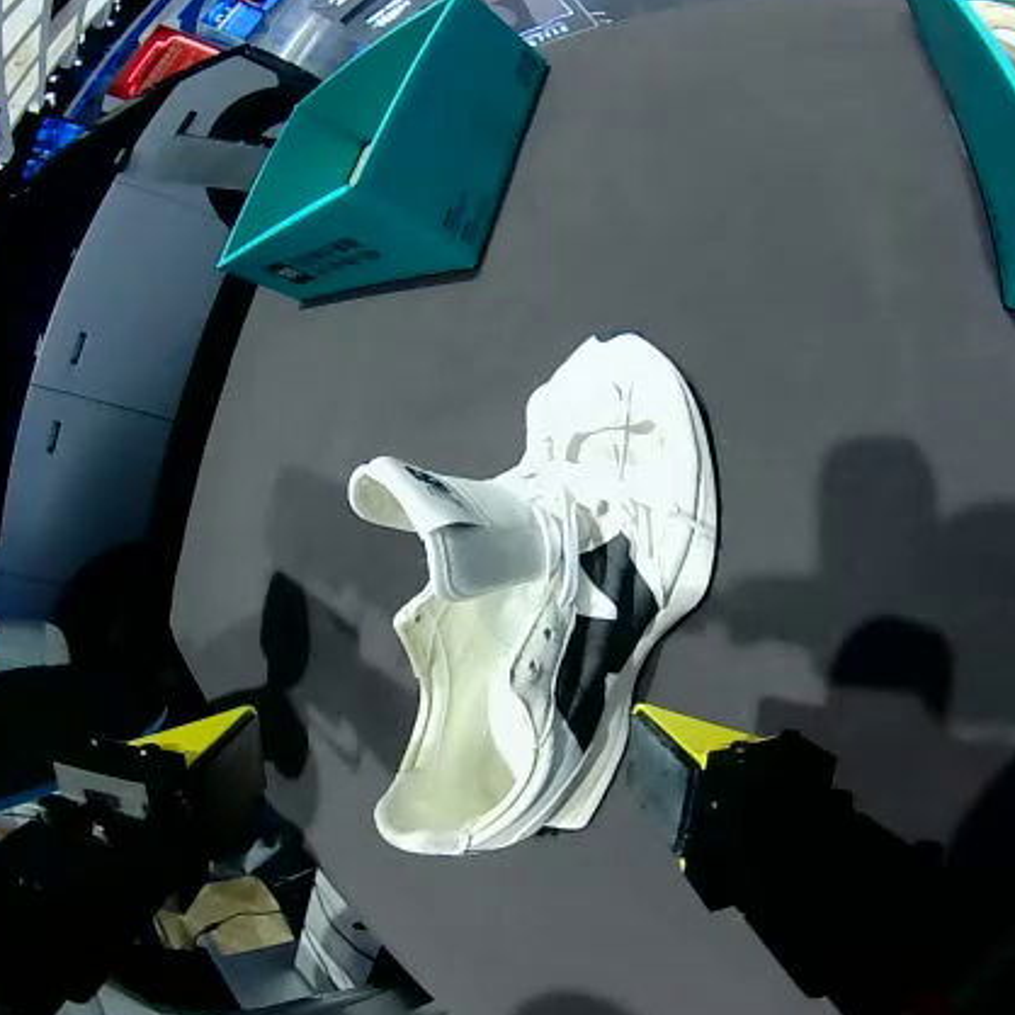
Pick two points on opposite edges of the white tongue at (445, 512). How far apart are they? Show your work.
True size ~ 6.2 cm
Opposite edges: (390, 457), (514, 581)
Size in the image = sqrt((514 - 390)**2 + (581 - 457)**2) = 175 px
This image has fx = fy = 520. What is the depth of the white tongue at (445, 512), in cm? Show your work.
Distance from the camera = focal length * true size / size in the image = 520 * 6.2 / 175 = 18.4 cm
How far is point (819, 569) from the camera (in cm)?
20.3
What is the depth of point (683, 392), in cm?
23.3
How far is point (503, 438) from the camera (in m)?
0.37
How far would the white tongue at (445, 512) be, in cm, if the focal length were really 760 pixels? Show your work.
Distance from the camera = focal length * true size / size in the image = 760 * 6.2 / 175 = 26.9 cm
